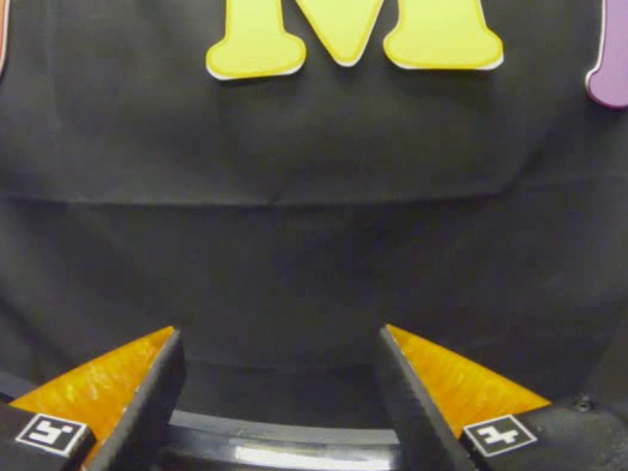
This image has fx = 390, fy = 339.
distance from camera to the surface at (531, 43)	37 cm
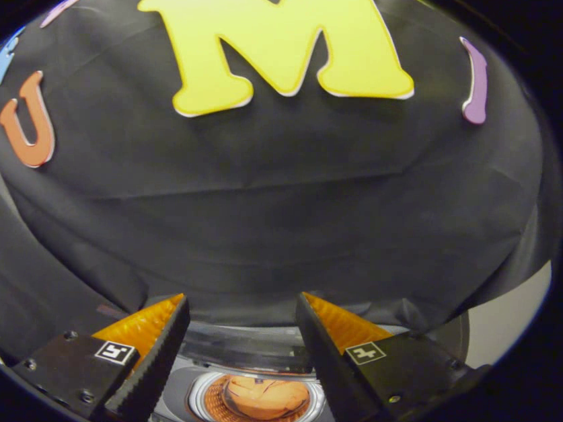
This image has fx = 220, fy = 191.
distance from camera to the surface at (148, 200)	41 cm
